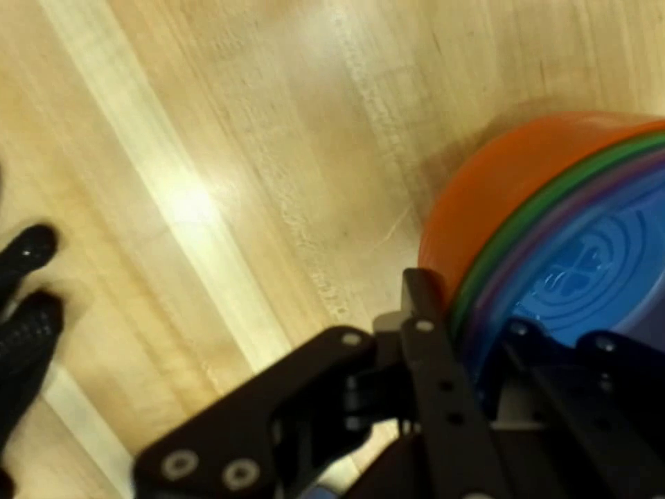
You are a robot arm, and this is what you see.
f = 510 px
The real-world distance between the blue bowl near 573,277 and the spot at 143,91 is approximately 18.8 cm.
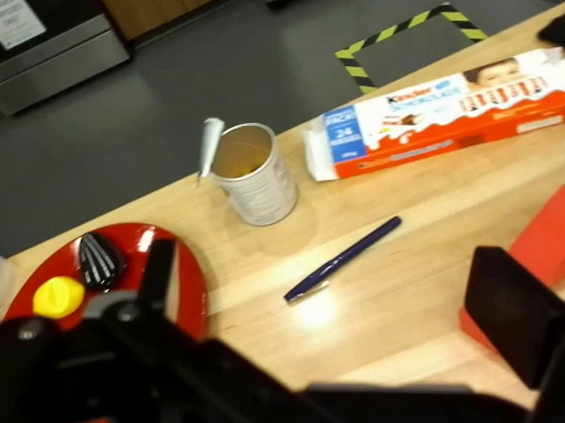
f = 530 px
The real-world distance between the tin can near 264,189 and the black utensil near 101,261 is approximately 21.4 cm.
